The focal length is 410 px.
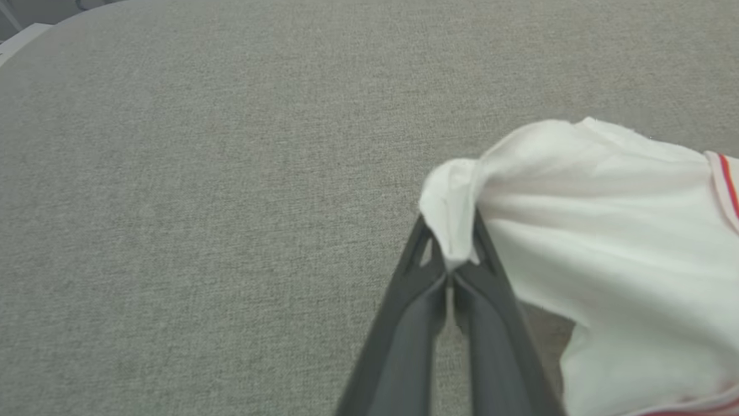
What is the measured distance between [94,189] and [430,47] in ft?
0.648

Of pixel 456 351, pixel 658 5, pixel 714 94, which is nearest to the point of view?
pixel 456 351

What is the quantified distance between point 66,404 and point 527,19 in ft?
1.005

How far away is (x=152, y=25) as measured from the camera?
31.9 centimetres

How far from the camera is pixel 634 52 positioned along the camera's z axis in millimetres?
228

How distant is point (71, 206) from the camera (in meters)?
0.215

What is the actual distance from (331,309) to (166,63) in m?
0.210

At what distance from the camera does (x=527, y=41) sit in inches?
9.64

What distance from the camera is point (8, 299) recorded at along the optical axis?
0.189 metres

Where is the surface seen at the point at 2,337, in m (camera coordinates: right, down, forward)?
(-0.144, 0.051, 0.179)

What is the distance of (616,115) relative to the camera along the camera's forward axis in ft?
0.647

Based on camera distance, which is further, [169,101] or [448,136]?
[169,101]

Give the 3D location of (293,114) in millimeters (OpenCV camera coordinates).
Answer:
(-41, -51, 230)

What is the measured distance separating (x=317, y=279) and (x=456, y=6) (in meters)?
0.219

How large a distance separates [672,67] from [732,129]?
0.055 m

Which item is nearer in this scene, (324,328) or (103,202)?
(324,328)

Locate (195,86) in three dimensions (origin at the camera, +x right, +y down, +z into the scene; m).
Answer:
(-0.102, -0.072, 0.257)

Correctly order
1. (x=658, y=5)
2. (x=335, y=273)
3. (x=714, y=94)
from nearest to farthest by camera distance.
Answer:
1. (x=335, y=273)
2. (x=714, y=94)
3. (x=658, y=5)

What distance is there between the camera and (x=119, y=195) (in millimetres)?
214

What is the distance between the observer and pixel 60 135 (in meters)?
0.249

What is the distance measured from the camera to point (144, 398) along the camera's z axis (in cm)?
15.7

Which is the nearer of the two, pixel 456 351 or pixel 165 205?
pixel 456 351

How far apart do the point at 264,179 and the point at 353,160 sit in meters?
0.043
